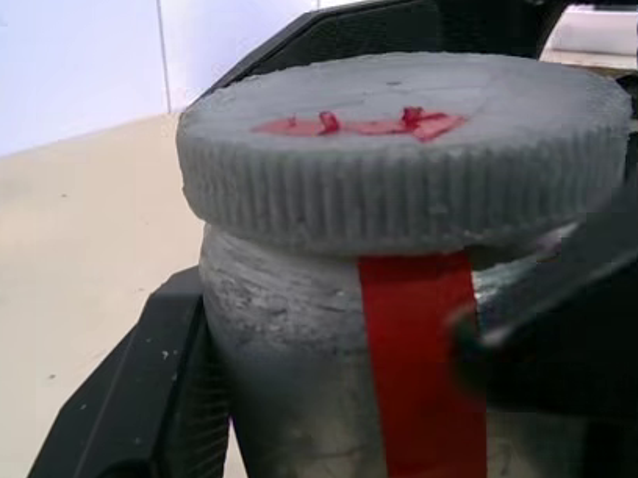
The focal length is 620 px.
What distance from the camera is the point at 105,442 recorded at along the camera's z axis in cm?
5.9

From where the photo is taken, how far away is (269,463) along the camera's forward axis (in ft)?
0.232

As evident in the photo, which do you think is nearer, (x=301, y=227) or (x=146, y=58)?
(x=301, y=227)

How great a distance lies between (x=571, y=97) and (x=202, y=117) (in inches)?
1.57

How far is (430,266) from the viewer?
57 mm

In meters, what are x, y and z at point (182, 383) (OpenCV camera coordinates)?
(-0.014, 0.015, 0.065)

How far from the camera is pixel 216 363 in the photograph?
0.074 m

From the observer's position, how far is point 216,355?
2.89 inches

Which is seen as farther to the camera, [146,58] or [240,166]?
[146,58]

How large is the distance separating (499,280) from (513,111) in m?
0.017

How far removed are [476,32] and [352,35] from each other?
2.4cm

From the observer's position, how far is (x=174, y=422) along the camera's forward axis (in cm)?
6.1

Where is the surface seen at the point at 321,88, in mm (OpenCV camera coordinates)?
(0, -18, 76)

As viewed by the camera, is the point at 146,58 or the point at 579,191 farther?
the point at 146,58

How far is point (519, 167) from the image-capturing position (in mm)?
55

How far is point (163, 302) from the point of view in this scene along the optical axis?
0.076 meters

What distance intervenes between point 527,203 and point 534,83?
0.073ft

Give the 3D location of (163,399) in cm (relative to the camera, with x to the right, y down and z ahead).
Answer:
(-1.6, 1.6, 6.2)

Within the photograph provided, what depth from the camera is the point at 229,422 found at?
7.8cm
